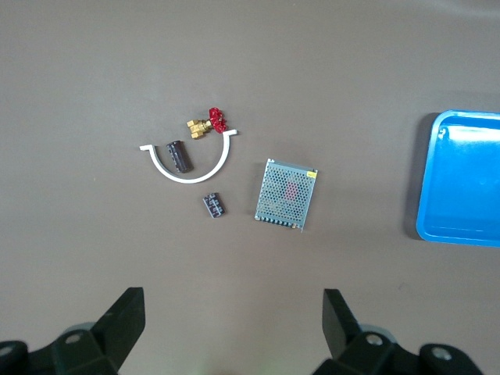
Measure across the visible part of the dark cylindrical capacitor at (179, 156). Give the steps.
True size ≈ 6.4 cm
Opposite edges: (173, 142), (186, 171)
Apparent size = sqrt((186 - 173)^2 + (171 - 142)^2) = 32 px
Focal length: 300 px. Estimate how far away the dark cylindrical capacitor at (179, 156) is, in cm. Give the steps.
Depth = focal length * true size / apparent size = 300 * 6.4 / 32 = 60.0 cm
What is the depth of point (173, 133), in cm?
62.9
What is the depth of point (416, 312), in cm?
67.0
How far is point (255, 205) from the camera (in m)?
0.645
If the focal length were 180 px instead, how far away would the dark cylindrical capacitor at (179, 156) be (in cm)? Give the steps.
Depth = focal length * true size / apparent size = 180 * 6.4 / 32 = 36.0 cm
